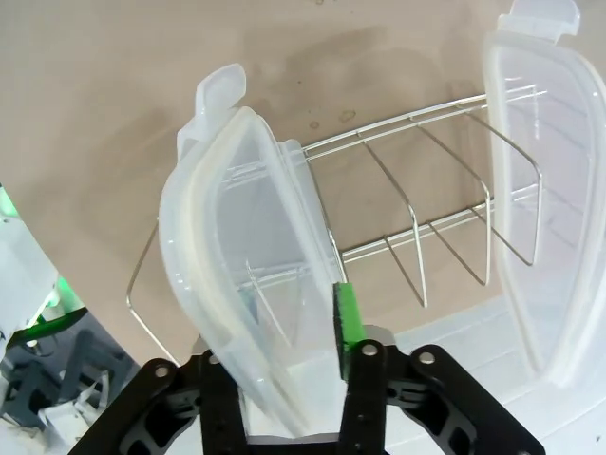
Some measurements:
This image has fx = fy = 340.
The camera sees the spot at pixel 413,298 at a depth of 29.7 centimetres.
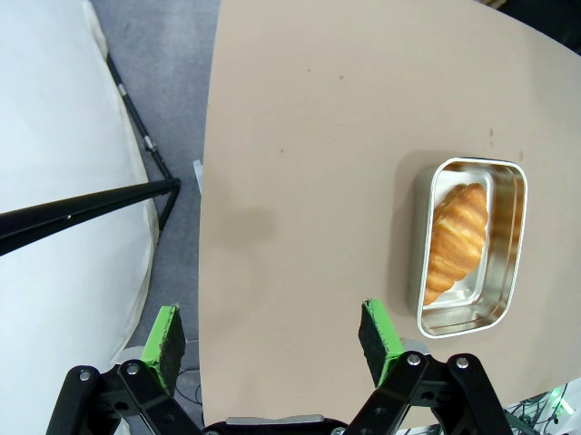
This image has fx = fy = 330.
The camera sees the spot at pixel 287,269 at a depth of 34.2 centimetres.
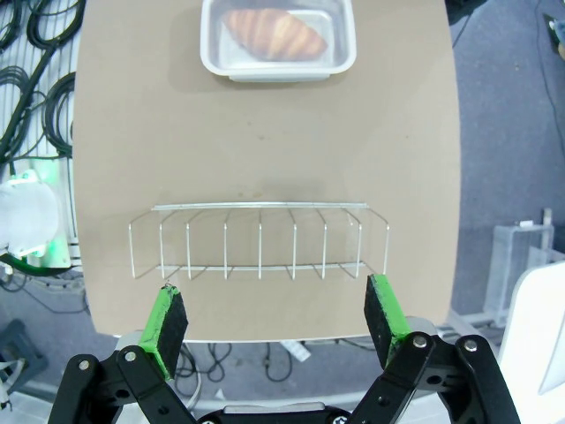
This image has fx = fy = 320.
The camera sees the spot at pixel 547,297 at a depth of 50.6 centimetres.
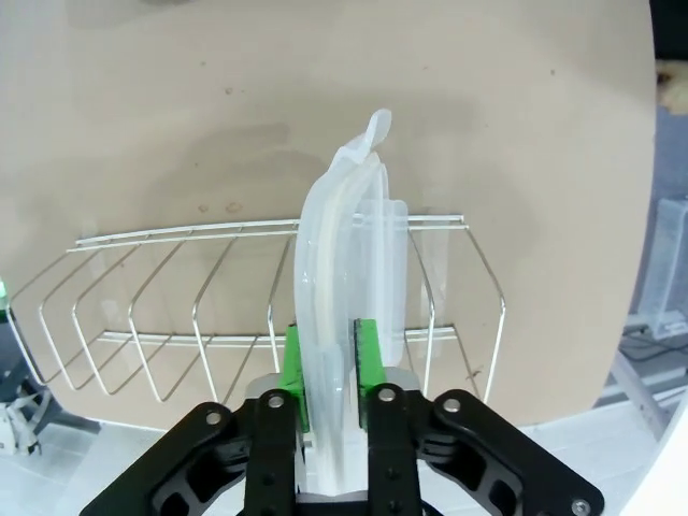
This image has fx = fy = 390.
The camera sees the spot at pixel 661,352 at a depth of 135.8 centimetres.
